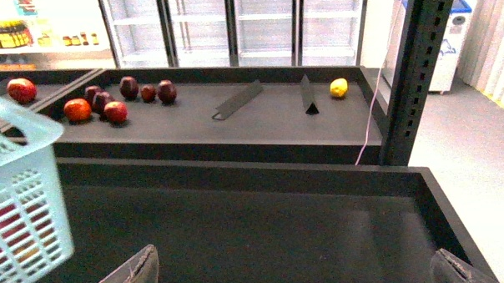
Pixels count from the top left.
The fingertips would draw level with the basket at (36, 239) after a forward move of 22.9 cm.
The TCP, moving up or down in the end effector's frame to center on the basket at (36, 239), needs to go 18.1 cm down.
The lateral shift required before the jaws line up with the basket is 28.3 cm left.
